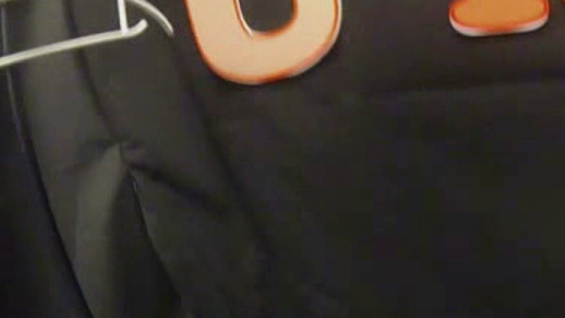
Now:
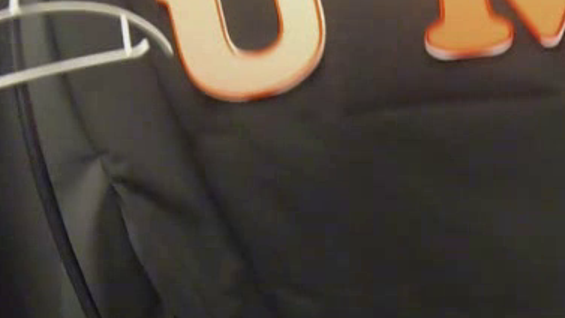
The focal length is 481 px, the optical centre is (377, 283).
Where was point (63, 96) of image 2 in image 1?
[82, 80]
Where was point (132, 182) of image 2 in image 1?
[151, 169]
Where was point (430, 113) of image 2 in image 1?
[459, 96]
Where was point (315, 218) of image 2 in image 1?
[336, 210]
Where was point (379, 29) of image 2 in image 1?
[400, 4]
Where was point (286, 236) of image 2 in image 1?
[306, 229]
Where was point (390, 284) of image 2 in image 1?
[415, 284]
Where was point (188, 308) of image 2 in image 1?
[206, 302]
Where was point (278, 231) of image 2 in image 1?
[297, 224]
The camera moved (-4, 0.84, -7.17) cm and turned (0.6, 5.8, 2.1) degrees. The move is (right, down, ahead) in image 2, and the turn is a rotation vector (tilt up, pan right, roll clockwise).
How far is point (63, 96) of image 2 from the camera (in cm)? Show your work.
Same point in image 1: (82, 80)
Lens distortion: too large to triangulate
Depth by eye ~ 76.5 cm
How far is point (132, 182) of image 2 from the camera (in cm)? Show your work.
Same point in image 1: (151, 169)
Lens distortion: too large to triangulate
Depth by eye ~ 87.6 cm
